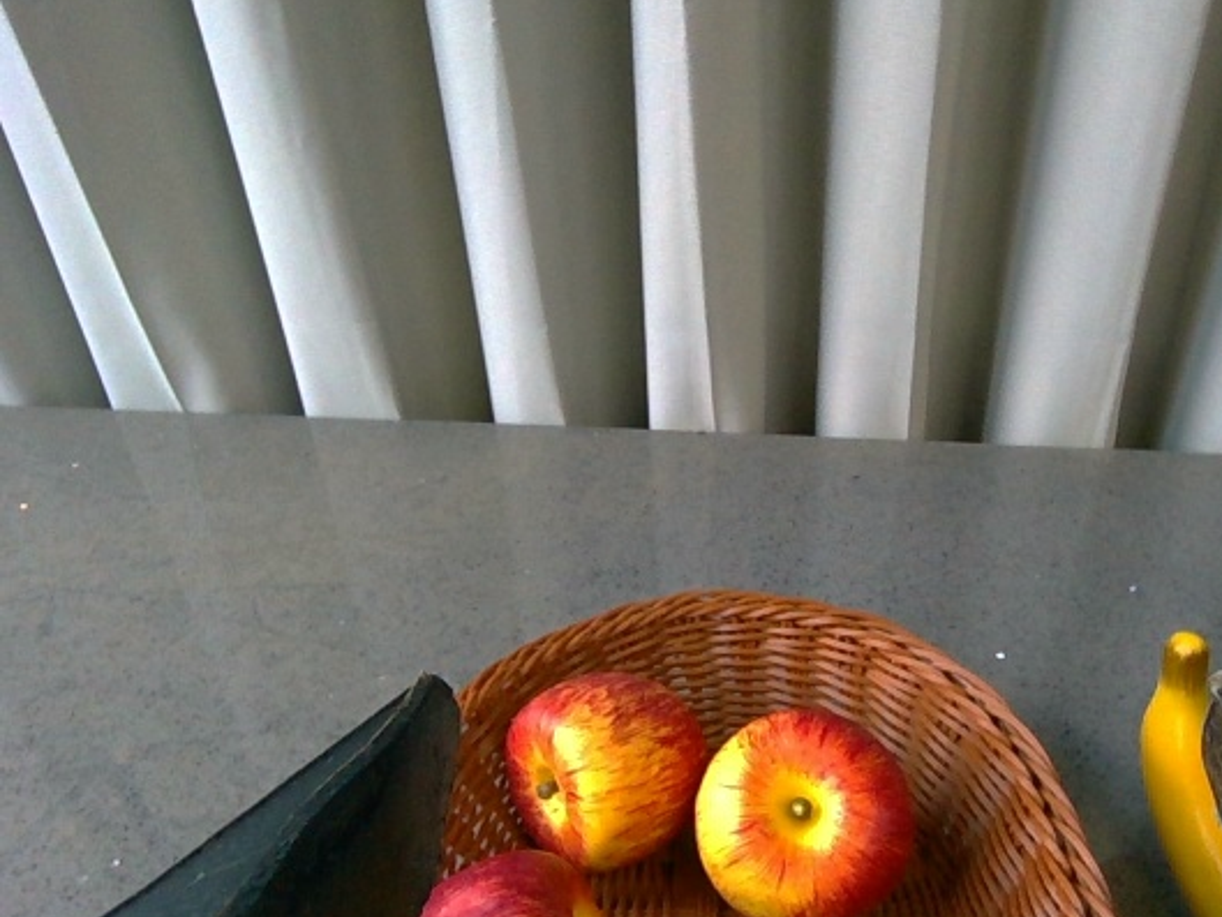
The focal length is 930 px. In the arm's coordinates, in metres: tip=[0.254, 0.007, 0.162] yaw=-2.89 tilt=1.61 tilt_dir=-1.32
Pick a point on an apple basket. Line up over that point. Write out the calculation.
Apple basket: pixel (1003, 890)
Where the gripper would land: below the image
Gap right in the image: about 0.083 m
Gap up in the image: about 0.131 m
Image right, in the arm's axes = (cos(yaw), sin(yaw)) = (cos(-2.89), sin(-2.89)) = (-0.969, -0.249)
Image up, in the arm's axes = (-sin(yaw), cos(yaw)) = (0.249, -0.969)
Move = gap right * image right + gap up * image up = 0.083 * (-0.969, -0.249) + 0.131 * (0.249, -0.969) = (-0.048, -0.148) m
Goal = tip + move = (0.254, 0.007) + (-0.048, -0.148) = (0.206, -0.141) m
Length of the move = sqrt((-0.048)^2 + (-0.148)^2) = 0.156 m
Already lined up (within 0.02 m)? 0.156 >= 0.02, so no
